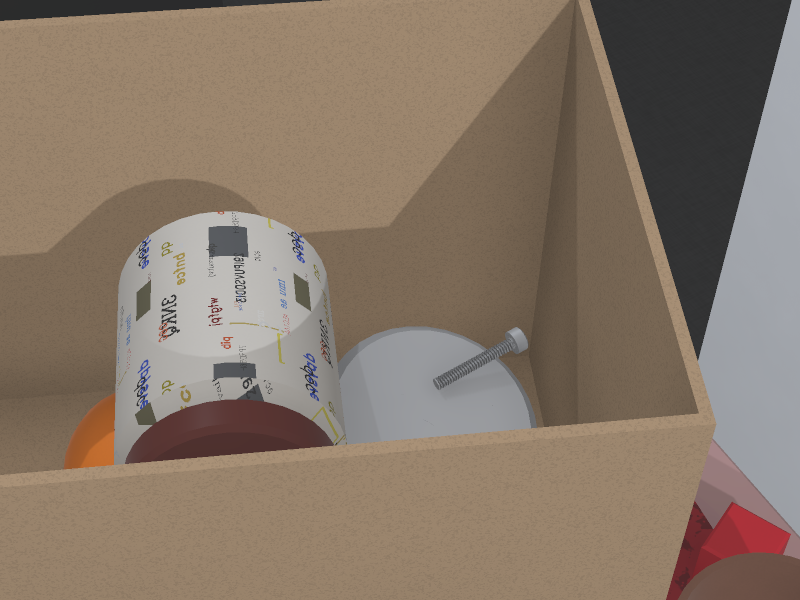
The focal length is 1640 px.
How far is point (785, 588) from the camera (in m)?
0.619
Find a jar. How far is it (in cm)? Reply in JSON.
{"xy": [224, 343], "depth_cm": 55.1}
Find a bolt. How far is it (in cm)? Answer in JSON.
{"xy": [485, 357], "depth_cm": 62.9}
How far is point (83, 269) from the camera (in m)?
0.685
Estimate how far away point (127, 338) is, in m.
0.580
